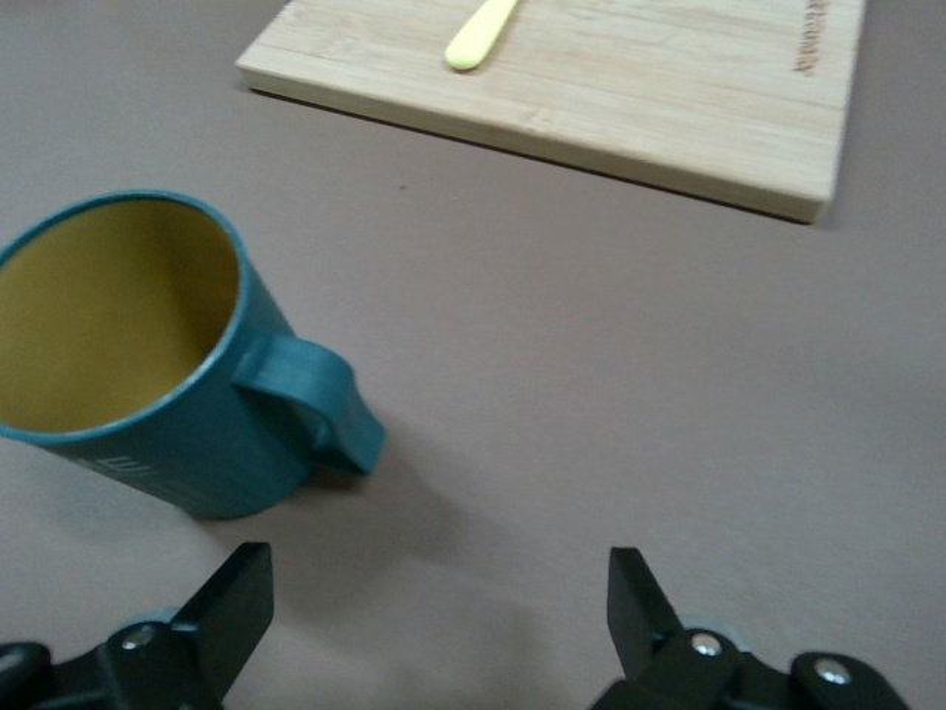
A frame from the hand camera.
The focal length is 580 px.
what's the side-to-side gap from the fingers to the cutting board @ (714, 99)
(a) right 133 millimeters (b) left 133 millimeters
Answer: (a)
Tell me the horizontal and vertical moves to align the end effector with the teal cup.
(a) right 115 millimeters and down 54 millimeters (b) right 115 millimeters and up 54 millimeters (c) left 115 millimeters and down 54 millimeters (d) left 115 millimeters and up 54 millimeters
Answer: (d)
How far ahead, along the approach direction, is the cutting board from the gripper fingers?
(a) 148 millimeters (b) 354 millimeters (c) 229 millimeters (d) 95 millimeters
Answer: (a)
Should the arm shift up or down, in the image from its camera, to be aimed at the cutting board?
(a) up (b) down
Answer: (a)
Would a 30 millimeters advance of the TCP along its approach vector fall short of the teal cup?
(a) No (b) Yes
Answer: (b)
